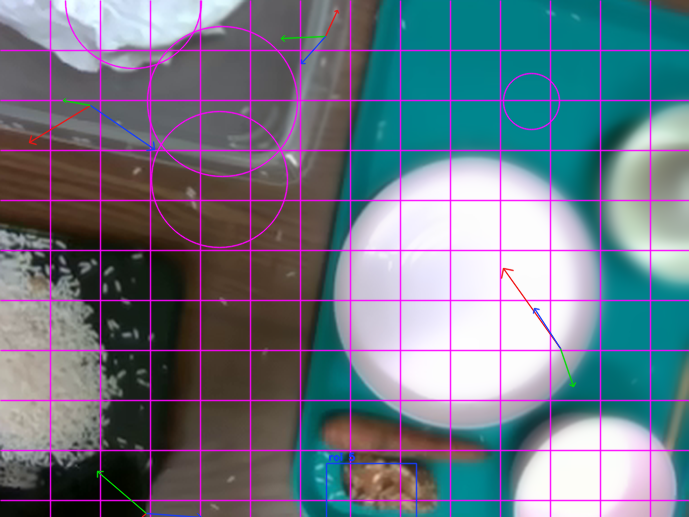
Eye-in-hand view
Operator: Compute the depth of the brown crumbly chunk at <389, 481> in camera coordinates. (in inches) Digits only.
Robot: 16
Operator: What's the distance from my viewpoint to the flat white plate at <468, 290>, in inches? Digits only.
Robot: 16
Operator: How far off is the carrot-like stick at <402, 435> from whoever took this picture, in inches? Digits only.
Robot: 16
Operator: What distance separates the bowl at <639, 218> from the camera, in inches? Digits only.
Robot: 14
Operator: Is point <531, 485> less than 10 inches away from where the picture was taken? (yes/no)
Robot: No
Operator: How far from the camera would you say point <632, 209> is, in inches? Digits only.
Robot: 14
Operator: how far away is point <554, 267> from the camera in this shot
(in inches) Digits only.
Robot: 16
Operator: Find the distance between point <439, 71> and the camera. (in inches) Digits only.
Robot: 16
